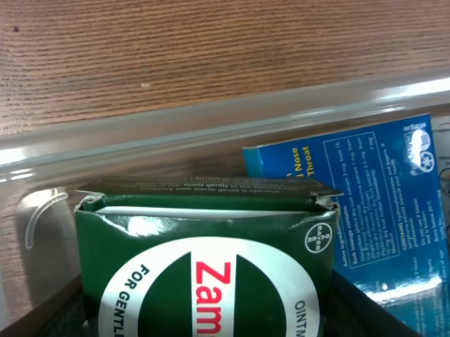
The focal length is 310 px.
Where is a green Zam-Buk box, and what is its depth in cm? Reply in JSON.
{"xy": [206, 248], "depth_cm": 6.5}
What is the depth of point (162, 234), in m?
0.064
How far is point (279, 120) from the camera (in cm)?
15.8
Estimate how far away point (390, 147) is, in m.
0.127
